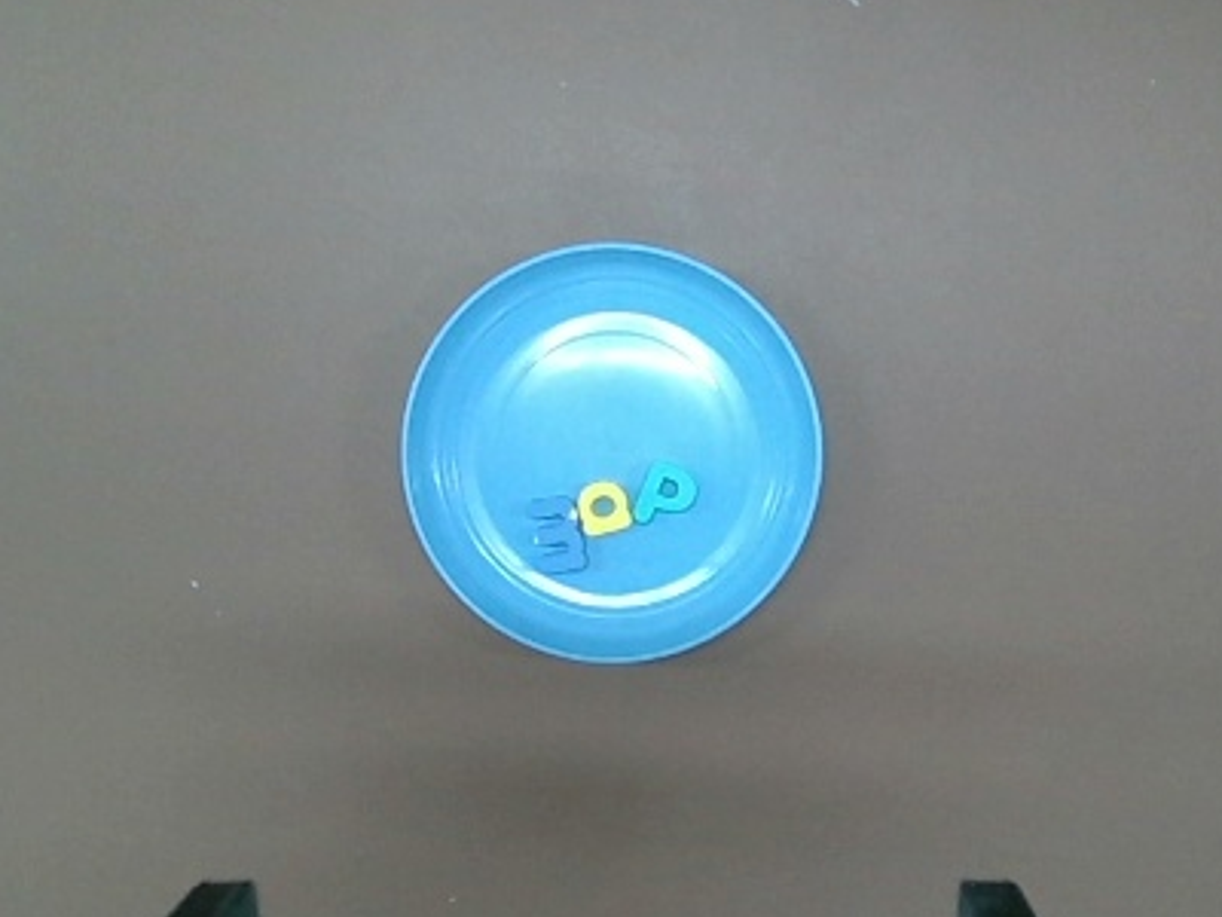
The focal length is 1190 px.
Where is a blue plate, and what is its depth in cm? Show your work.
Position in the image: (612, 417)
Edge pixels: (404, 453), (820, 453)
Span in pixels = 820 - 404 = 416 px
Physical span: about 19.6 cm
Distance from the camera = focal length * physical span / span in pixels = 1190 * 19.6 / 416 = 56.1 cm
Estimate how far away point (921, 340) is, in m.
0.58
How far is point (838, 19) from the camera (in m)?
0.57
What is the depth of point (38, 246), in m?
0.57
